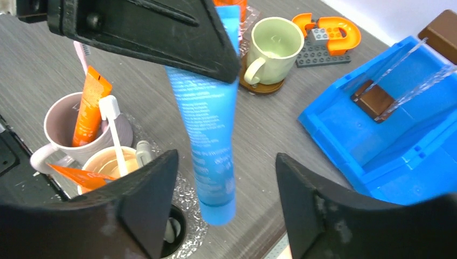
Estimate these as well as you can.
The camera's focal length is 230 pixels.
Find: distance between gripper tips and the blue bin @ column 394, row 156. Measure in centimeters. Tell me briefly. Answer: Distance from the fingertips to the blue bin: 32.3 centimeters.
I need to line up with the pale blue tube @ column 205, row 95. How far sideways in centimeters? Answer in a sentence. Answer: I need to move sideways to line up with the pale blue tube @ column 205, row 95, and the move is 1.1 centimeters to the left.
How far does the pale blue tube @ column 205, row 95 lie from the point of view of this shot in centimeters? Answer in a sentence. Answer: The range from the camera to the pale blue tube @ column 205, row 95 is 13.1 centimeters.
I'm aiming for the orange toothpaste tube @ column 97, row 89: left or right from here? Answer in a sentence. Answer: The side of the gripper that the orange toothpaste tube @ column 97, row 89 is on is the left.
